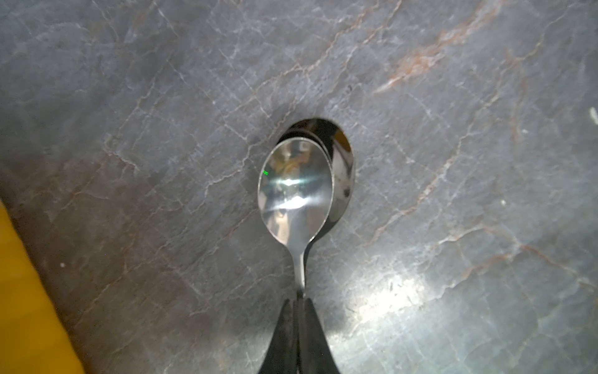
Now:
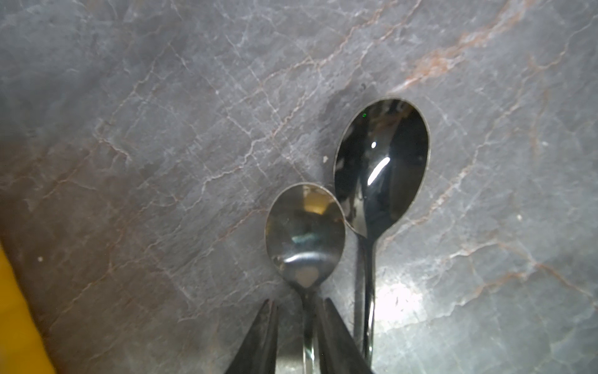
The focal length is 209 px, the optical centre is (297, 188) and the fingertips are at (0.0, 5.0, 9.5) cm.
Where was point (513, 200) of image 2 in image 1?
[496, 186]
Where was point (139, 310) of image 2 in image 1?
[153, 307]
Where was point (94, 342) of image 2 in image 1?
[115, 337]
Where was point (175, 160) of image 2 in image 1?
[179, 167]
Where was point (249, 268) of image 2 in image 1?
[251, 264]
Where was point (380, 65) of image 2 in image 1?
[364, 67]
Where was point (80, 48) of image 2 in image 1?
[86, 69]
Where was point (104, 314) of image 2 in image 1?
[122, 311]
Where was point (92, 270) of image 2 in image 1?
[109, 272]
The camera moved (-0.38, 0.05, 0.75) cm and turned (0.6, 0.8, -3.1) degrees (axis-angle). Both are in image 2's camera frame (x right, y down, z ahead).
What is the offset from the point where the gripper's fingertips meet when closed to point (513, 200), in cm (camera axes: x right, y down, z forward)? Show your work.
In image 1: (496, 186)
Lens distortion: small
Without the rotation = (496, 186) rotated by (-0.6, -0.8, 3.1) degrees = (490, 199)
Disparity in x = 490 - 513 = -23 px
Pixels from centre = 490 - 297 = 193 px
Depth = (focal length * move right - pixels from centre * move ahead) / disparity = (209 * (-0.38) - 193 * 0.75) / (-23) = (-79.42 - 144.75) / (-23) = -224.17 / (-23) = 9.7 cm
Right of the camera = (x - centre x) * depth / focal length = (513 - 297) * 9.7 / 209 = 10.0 cm
Down from the camera = (y - centre y) * depth / focal length = (200 - 188) * 9.7 / 209 = 0.6 cm
Offset = (right, down, depth) - fingertips = (10.0, 0.6, 9.7) - (0.0, 5.0, 9.5) = (10.0, -4.4, 0.2) cm
Would the fingertips close on that exact spot? no
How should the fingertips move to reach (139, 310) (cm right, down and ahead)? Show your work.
In image 1: (153, 307)
Lens distortion: small
Without the rotation = (153, 307) rotated by (-0.6, -0.8, 3.1) degrees = (141, 303)
Disparity in y = 303 - 310 = -7 px, too small to triangulate
Depth by eye: about 9.6 cm
Right of the camera: about -7.3 cm
Down from the camera: about 5.2 cm
Offset = (right, down, depth) - fingertips = (-7.3, 5.2, 9.6) - (0.0, 5.0, 9.5) = (-7.3, 0.2, 0.1) cm
Would the fingertips close on that exact spot? no
